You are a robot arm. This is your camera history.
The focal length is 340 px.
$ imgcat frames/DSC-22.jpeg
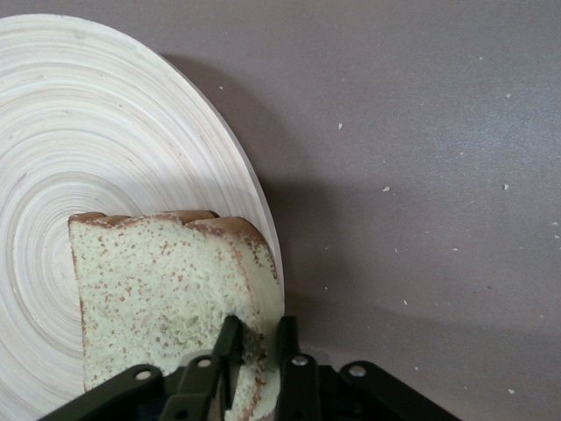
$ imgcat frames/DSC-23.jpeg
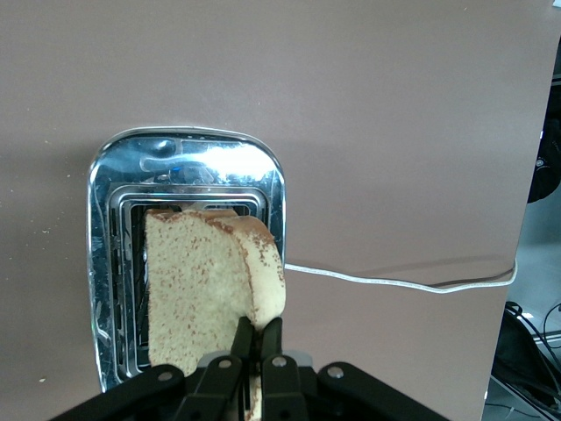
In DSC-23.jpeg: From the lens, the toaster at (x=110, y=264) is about 25 centimetres away.
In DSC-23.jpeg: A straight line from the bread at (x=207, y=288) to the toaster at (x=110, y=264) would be 11 centimetres long.
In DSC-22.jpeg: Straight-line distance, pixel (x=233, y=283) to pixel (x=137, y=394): 6 centimetres.
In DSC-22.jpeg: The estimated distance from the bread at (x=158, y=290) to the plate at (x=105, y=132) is 10 centimetres.
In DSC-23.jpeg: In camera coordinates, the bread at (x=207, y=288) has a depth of 18 centimetres.
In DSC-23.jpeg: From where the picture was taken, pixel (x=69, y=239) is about 40 centimetres away.
